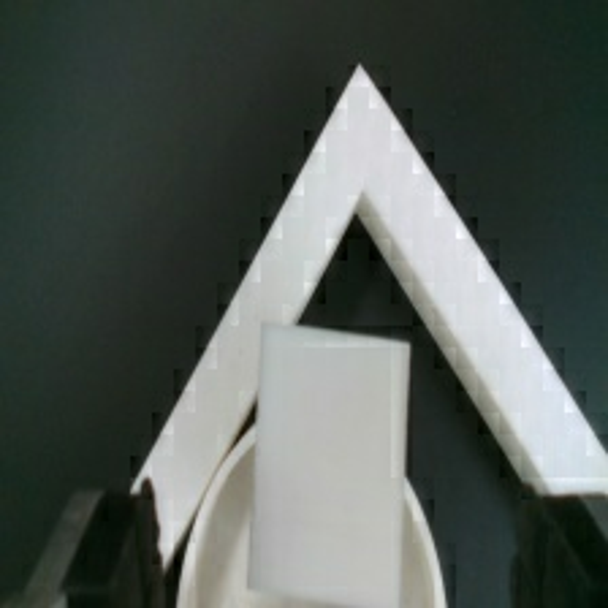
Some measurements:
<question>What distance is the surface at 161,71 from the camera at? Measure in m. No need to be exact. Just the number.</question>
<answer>0.20</answer>
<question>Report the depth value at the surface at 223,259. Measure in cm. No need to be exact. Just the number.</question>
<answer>20</answer>
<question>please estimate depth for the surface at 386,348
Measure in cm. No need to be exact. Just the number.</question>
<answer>10</answer>
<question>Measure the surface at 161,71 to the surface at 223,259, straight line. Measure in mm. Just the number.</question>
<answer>57</answer>
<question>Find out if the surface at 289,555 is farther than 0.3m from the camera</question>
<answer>No</answer>
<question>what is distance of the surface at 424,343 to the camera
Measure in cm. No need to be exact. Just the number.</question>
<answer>19</answer>
